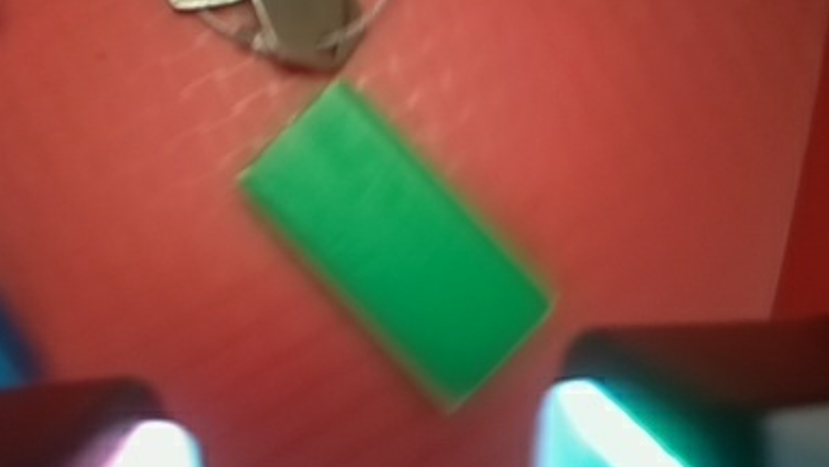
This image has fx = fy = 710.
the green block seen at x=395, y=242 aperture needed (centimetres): 3.1
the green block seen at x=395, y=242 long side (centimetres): 6.3
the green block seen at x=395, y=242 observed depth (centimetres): 14.0
